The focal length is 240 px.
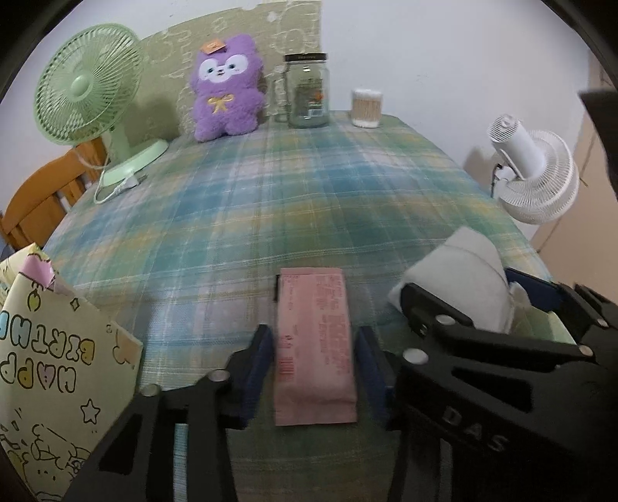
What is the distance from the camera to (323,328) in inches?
4.79

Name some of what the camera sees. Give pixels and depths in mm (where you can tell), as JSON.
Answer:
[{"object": "birthday gift bag", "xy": [50, 370]}, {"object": "flat pink packet", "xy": [314, 340], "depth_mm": 117}]

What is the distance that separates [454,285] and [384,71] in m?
0.512

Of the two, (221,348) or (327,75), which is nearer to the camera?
(221,348)

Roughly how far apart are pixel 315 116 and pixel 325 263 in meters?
0.315

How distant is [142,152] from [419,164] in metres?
0.486

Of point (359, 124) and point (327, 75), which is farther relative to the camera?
point (359, 124)

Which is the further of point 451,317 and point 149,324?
point 149,324

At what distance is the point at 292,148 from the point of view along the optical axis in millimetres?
296

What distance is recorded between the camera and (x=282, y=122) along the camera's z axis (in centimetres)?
39.0

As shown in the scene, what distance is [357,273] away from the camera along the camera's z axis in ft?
0.506

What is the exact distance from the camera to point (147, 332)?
5.05 inches

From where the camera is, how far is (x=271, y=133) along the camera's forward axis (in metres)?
0.349

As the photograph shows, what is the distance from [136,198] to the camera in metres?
0.248

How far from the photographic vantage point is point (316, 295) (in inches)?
5.31

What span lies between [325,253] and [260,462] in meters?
0.137

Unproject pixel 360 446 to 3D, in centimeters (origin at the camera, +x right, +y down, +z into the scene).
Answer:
(2.4, 8.4, 8.9)

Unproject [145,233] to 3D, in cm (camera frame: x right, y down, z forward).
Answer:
(-16.7, -3.8, 19.6)
